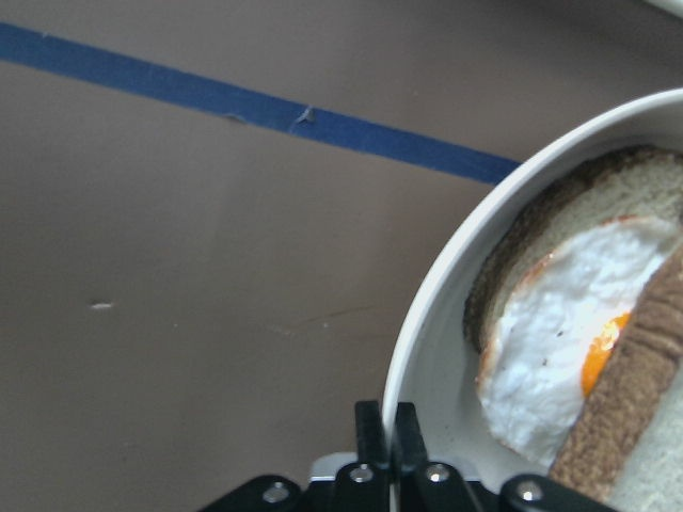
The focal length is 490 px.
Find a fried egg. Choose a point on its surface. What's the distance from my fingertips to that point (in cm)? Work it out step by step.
Where the fingertips would meet: pixel (382, 435), depth: about 16.0 cm
Fried egg: pixel (566, 314), depth: about 15.0 cm
Forward = object depth - fingertip depth = 15.0 - 16.0 = -1.0 cm
Right of the fingertips: about 5.5 cm
Down from the fingertips: about -4.0 cm
Distance = sqrt(forward^2 + right^2 + down^2) = sqrt((-1.0)^2 + 5.5^2 + (-4.0)^2) = 6.9 cm
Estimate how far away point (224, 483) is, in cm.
19.3
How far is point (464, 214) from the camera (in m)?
0.176
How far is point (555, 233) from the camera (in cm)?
15.0
